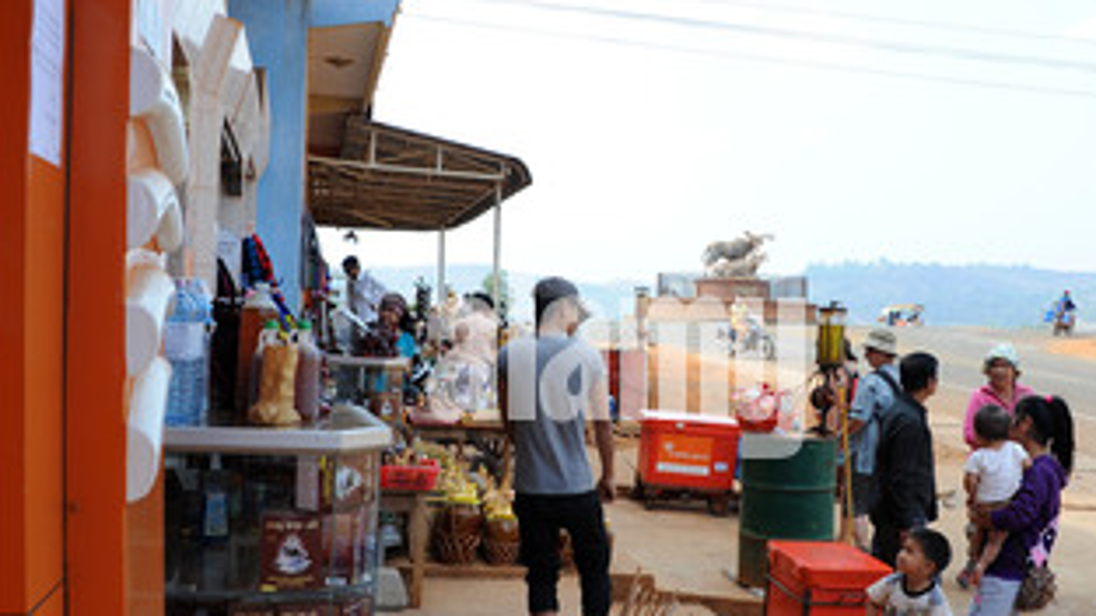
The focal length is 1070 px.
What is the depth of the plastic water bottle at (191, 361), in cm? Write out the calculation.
Edges: (190, 278), (184, 427)
Real span ~ 39.3 cm
Span in the image = sqrt((190 - 184)**2 + (427 - 278)**2) = 149 px
Distance from the camera = focal length * real span / span in the image = 1070 * 39.3 / 149 = 282.2 cm
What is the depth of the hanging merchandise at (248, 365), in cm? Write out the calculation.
Edges: (267, 291), (237, 408)
Real span ~ 36.0 cm
Span in the image = sqrt((267 - 237)**2 + (408 - 291)**2) = 121 px
Distance from the camera = focal length * real span / span in the image = 1070 * 36.0 / 121 = 318.3 cm
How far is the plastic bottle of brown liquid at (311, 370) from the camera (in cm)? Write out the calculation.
Edges: (310, 330), (308, 424)
Real span ~ 28.1 cm
Span in the image = sqrt((310 - 308)**2 + (424 - 330)**2) = 94 px
Distance from the camera = focal length * real span / span in the image = 1070 * 28.1 / 94 = 319.9 cm
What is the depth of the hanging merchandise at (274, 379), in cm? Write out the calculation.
Edges: (274, 331), (274, 427)
Real span ~ 27.5 cm
Span in the image = 427 - 331 = 96 px
Distance from the camera = focal length * real span / span in the image = 1070 * 27.5 / 96 = 306.5 cm
